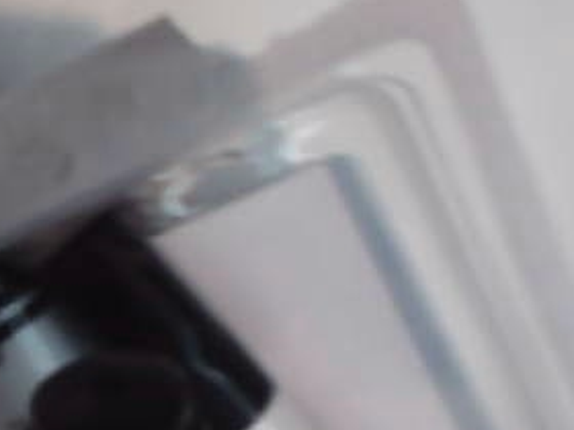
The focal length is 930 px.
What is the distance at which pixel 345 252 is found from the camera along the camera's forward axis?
0.155 m

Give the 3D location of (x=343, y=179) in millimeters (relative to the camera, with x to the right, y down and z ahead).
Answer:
(9, -6, 153)

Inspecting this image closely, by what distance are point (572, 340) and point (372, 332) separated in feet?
0.152

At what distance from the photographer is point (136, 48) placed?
0.136 meters

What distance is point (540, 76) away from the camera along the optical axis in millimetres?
170

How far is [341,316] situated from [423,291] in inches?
0.66

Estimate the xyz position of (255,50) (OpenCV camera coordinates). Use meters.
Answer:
(-0.005, -0.025, 0.145)

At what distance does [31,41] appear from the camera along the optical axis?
130 millimetres

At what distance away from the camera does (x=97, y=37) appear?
0.440 ft

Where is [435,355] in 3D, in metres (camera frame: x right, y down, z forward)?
(0.027, 0.025, 0.168)

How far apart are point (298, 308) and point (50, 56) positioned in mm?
55

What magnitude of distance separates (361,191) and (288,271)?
1.8cm

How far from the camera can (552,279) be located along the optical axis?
178 millimetres

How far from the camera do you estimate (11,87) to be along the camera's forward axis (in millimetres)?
129

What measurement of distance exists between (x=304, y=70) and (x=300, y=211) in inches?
0.86

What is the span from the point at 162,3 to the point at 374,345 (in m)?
0.066

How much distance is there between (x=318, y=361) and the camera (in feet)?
0.512

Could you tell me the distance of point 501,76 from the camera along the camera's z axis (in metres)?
0.166
